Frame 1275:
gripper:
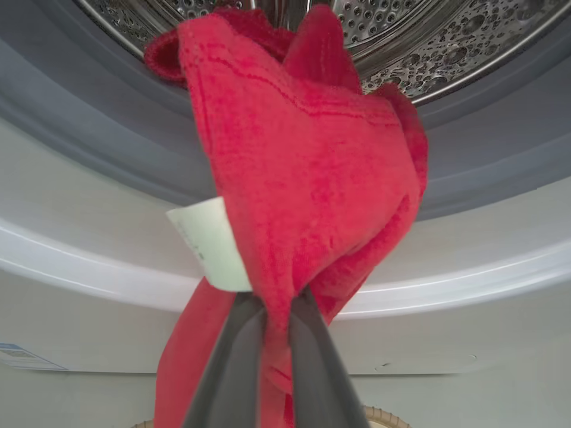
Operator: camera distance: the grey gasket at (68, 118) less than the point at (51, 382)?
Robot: yes
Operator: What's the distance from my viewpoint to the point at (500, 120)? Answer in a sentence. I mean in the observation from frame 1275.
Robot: I'd say 11.9 cm.
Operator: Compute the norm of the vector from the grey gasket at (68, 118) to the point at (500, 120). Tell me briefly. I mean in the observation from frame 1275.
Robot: ~16.4 cm
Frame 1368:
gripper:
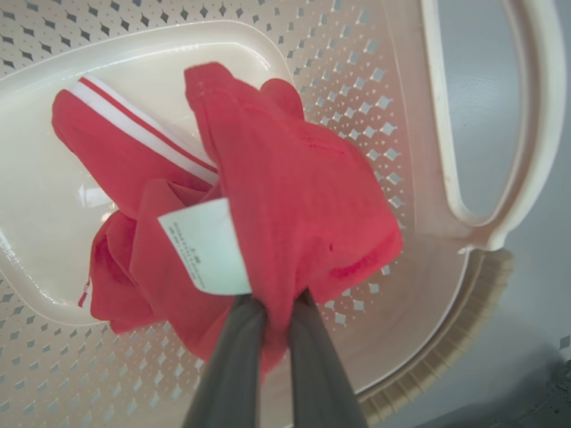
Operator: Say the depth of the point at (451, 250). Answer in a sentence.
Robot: Its depth is about 10.1 cm.
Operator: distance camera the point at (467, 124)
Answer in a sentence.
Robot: The camera is 26.9 cm from the point at (467, 124).
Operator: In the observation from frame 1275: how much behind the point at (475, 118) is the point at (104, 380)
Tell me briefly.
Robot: Close to 17.6 cm.
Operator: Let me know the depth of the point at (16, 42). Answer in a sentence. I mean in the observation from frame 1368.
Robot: I'd say 13.6 cm.
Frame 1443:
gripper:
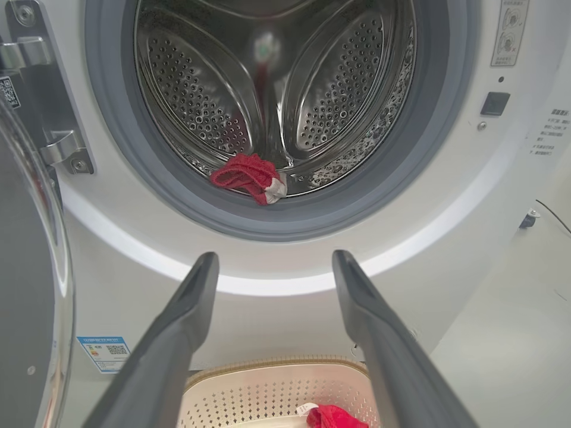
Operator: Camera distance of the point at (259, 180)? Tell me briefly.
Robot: About 33.1 cm from the camera.
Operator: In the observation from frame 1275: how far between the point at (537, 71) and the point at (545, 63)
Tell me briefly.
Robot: Around 0.3 cm.
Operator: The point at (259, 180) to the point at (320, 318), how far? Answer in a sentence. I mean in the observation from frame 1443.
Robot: I'd say 19.5 cm.
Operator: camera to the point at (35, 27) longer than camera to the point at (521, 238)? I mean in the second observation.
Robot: no
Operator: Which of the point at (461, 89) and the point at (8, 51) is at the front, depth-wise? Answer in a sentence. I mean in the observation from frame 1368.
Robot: Pretty sure it's the point at (8, 51).
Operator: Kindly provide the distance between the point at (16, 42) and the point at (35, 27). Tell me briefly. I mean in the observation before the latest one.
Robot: About 1.3 cm.
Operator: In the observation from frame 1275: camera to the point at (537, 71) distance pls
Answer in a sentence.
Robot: The point at (537, 71) sits about 11.6 cm away.
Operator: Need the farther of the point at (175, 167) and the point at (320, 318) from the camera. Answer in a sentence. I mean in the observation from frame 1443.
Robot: The point at (320, 318) is farther.
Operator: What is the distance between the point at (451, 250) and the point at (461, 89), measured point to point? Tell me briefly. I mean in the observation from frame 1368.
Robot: Straight line: 22.2 cm.
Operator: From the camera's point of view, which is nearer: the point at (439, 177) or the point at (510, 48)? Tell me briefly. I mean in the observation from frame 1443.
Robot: The point at (510, 48).
